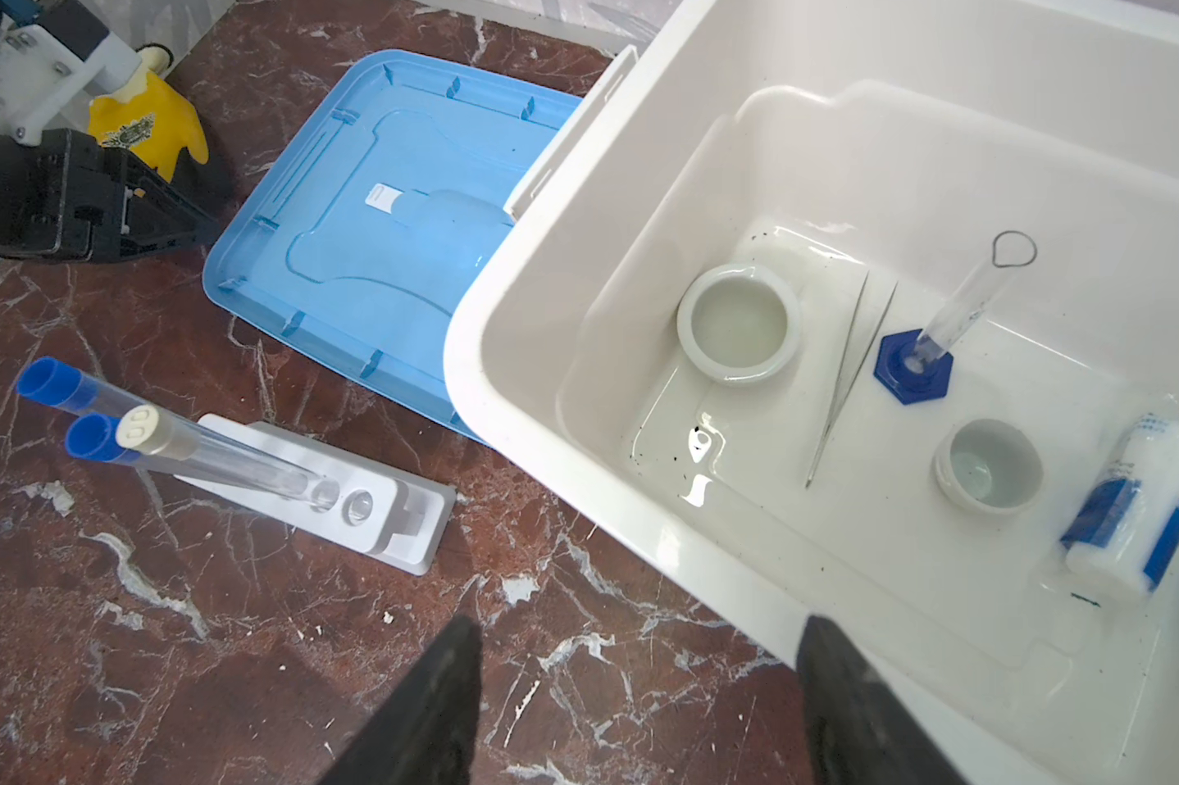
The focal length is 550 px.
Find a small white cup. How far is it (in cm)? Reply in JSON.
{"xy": [738, 316], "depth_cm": 34.1}
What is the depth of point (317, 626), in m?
0.323
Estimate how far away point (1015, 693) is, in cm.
26.0
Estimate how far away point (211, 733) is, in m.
0.309
